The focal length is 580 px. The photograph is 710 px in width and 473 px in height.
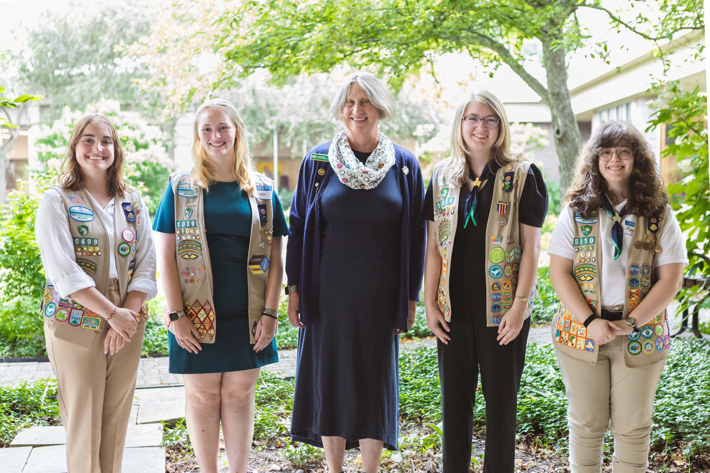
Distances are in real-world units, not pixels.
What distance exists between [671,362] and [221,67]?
6110 mm

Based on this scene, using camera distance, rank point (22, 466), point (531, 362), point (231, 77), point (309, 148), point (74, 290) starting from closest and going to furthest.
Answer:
point (74, 290)
point (22, 466)
point (531, 362)
point (231, 77)
point (309, 148)

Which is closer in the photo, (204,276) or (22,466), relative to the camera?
(204,276)

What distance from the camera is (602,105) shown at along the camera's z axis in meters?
15.8

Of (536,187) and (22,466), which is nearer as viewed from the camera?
(536,187)

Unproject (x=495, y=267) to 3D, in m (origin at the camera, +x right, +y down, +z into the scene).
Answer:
(0.60, 0.13, 2.49)

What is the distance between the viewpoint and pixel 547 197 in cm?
257

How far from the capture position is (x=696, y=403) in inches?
146

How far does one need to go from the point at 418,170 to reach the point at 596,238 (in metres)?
0.87

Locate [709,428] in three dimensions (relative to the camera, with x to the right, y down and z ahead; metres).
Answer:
(2.06, 1.11, 3.37)

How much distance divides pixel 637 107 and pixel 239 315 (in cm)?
1410

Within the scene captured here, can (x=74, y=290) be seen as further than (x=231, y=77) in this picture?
No

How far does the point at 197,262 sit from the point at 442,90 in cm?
955

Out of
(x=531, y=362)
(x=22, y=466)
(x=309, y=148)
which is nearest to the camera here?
(x=22, y=466)

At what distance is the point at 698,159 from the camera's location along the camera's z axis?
4082 millimetres

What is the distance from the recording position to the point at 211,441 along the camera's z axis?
2742 mm

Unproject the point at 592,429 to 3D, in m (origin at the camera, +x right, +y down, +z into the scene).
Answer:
(1.02, 0.83, 2.49)

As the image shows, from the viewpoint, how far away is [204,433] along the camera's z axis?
2717 millimetres

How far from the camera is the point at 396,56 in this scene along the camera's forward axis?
20.5 ft

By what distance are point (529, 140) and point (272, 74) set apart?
12.5 meters

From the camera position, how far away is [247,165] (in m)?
2.79

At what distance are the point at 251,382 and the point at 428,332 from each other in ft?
14.7

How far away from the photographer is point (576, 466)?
2553 mm
